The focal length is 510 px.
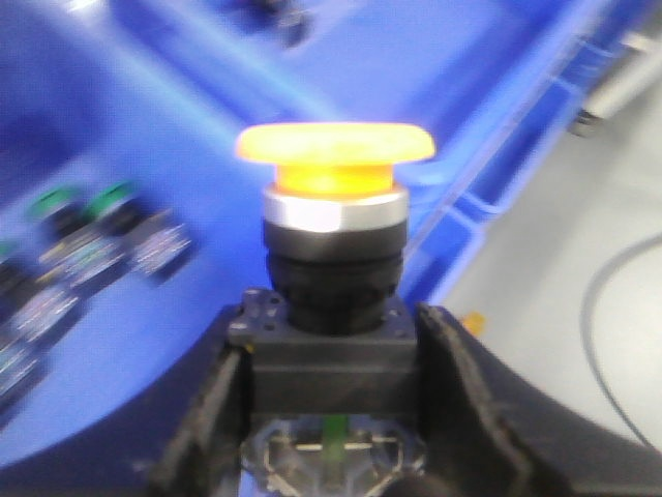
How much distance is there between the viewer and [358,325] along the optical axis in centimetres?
10.1

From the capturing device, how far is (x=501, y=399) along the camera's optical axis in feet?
0.25

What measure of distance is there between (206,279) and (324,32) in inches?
12.26

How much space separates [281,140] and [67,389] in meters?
0.34

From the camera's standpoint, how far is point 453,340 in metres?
0.10

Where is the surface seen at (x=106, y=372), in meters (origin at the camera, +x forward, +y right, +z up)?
(0.360, -0.159, -0.103)

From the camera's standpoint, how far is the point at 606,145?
1.23 metres

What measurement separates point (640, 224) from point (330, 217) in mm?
1222

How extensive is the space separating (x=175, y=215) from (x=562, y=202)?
38.06 inches

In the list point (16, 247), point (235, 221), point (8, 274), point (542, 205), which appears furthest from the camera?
point (542, 205)

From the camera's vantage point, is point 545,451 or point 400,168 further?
point 400,168

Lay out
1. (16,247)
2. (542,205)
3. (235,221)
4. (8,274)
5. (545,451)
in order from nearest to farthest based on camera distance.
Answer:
(545,451), (235,221), (8,274), (16,247), (542,205)

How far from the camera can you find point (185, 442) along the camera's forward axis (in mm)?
66

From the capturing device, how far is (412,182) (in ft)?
0.93

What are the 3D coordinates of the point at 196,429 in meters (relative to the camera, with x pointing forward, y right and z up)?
(0.071, -0.019, -0.028)

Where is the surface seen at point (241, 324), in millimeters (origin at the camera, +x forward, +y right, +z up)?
(102, -18, -20)

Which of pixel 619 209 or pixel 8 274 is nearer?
pixel 8 274

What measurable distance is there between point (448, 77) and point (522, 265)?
0.60 meters

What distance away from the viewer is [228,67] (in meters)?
0.32

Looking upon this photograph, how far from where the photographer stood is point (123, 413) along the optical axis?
0.239 feet

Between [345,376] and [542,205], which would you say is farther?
[542,205]

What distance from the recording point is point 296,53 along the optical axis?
538mm

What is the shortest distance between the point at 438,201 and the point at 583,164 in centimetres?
104.0
